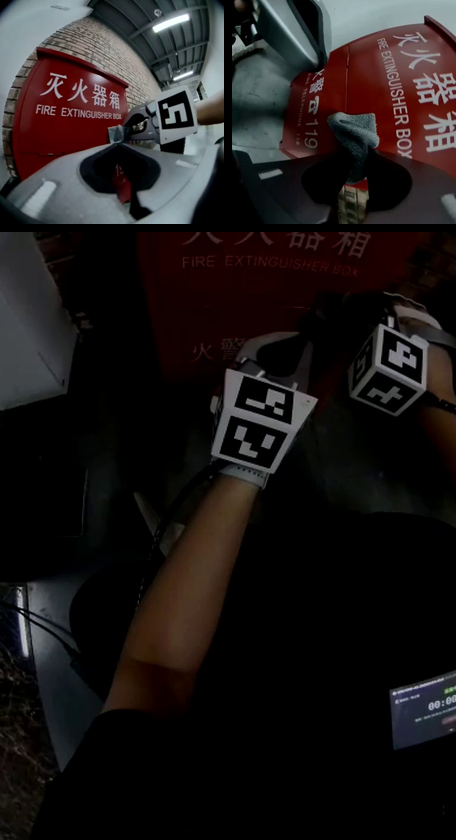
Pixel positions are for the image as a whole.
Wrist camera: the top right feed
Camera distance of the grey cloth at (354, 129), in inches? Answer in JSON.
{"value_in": 3.9}

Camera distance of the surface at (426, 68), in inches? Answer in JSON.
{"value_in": 2.8}

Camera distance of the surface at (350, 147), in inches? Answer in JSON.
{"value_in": 3.8}

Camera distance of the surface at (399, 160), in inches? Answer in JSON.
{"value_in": 2.2}

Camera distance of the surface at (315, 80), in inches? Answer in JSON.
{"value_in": 9.0}

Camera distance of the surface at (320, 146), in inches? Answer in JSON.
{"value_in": 6.1}

